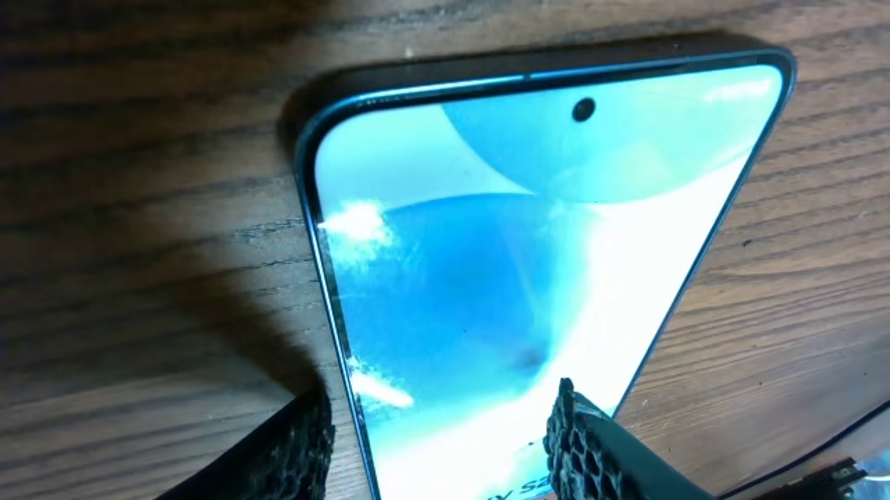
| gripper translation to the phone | right 0.012m, up 0.053m and back 0.008m |
